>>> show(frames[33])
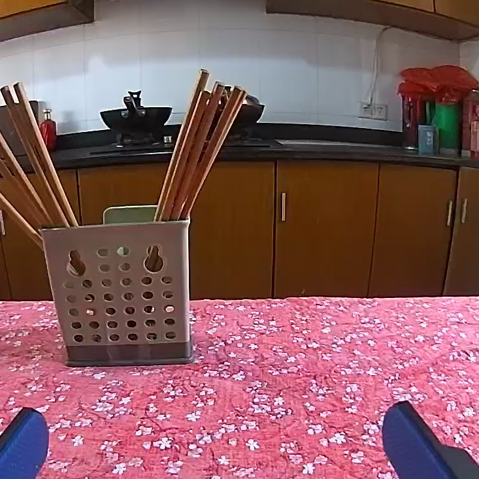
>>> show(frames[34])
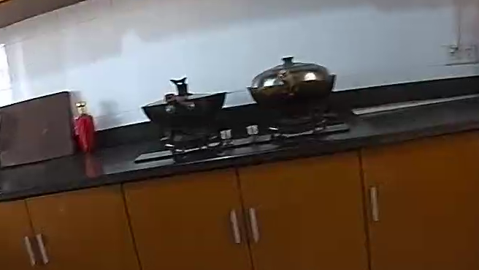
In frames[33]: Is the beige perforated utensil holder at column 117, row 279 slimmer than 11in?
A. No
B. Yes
B
